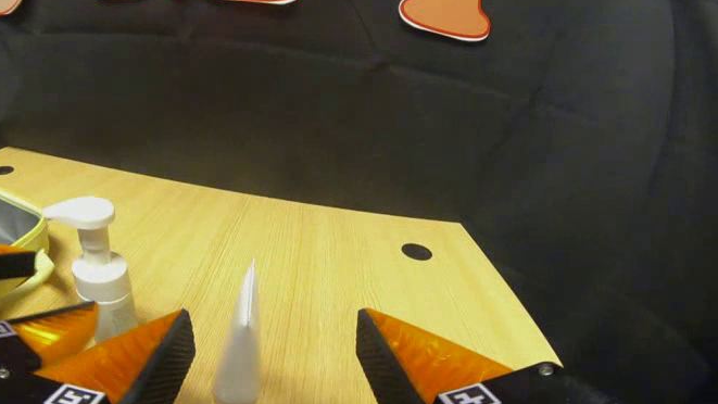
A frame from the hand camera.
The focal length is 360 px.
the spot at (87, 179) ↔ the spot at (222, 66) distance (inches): 14.5
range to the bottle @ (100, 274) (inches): 8.1
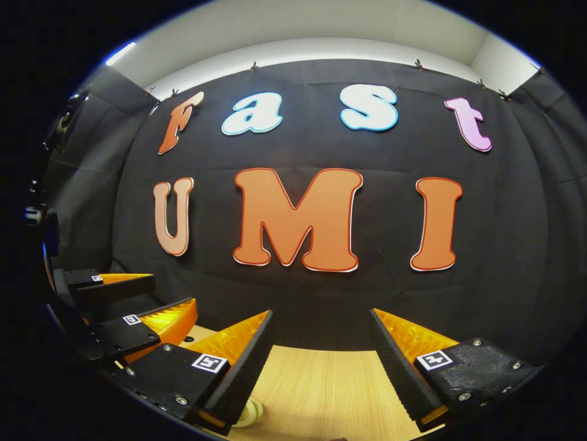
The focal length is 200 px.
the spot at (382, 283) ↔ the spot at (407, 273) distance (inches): 3.2
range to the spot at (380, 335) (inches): 4.1
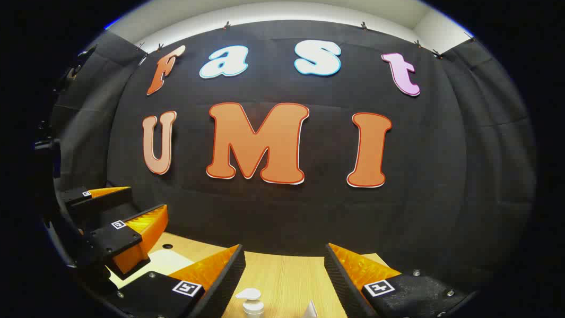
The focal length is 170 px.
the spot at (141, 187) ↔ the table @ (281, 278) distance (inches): 31.7
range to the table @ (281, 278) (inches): 18.7
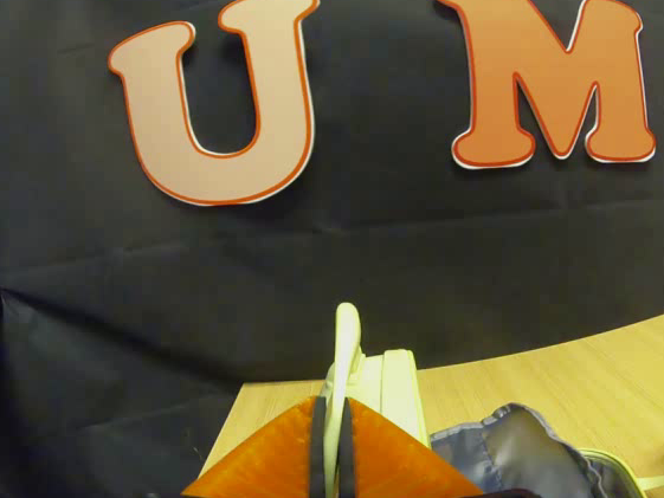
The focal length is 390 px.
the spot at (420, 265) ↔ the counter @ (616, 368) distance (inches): 18.4
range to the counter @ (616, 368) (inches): 21.2
